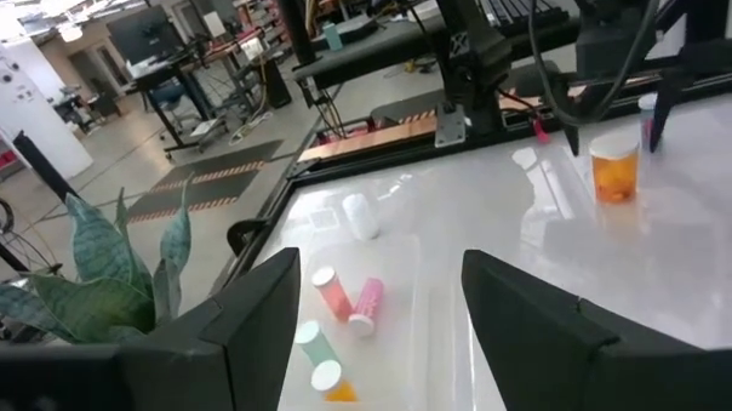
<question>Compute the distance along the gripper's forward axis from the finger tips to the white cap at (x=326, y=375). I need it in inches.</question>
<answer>5.8 inches</answer>
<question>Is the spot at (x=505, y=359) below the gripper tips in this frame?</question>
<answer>yes</answer>
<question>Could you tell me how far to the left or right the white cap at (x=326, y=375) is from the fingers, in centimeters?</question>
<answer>2.7 centimeters to the left</answer>
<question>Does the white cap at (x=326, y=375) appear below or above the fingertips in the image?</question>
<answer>below</answer>
